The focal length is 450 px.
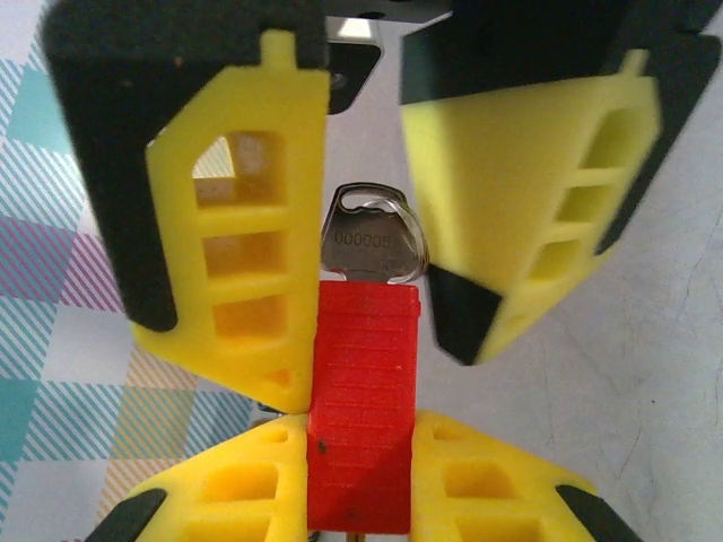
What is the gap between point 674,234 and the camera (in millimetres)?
231

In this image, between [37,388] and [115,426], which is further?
[115,426]

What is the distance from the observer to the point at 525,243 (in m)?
0.077

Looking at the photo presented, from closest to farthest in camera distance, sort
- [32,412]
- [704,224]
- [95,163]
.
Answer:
[95,163] → [704,224] → [32,412]

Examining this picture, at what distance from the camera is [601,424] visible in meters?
0.241

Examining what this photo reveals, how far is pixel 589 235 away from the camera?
0.079m

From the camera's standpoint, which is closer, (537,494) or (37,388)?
(537,494)

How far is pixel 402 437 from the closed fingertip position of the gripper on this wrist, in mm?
14

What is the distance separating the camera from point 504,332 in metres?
0.090

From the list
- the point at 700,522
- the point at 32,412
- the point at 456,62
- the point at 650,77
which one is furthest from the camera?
the point at 32,412

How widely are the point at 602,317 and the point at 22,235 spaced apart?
58.1 centimetres

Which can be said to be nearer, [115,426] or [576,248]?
[576,248]

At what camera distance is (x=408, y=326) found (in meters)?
0.087

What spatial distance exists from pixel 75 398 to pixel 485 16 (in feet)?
1.953

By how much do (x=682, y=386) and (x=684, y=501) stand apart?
0.052m

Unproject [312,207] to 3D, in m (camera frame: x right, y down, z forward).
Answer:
(-0.005, -0.008, 0.055)

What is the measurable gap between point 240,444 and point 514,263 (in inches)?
2.28

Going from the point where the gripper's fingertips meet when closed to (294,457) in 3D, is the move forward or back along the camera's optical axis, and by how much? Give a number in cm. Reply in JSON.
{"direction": "back", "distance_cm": 2.0}

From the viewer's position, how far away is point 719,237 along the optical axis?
0.214m

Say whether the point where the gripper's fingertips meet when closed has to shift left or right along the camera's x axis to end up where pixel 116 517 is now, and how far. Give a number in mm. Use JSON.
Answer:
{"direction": "left", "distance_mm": 32}

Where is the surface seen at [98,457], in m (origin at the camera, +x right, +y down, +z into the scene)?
(-0.307, 0.222, 0.526)

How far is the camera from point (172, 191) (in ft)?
0.151

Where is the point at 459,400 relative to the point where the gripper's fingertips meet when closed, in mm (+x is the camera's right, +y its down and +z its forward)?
(75, 59, 232)

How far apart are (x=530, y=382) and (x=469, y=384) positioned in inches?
1.96

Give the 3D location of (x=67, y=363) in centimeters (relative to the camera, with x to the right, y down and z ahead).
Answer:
(-33.8, 10.6, 51.5)

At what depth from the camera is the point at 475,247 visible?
90mm

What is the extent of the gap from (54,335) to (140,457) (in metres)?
0.182
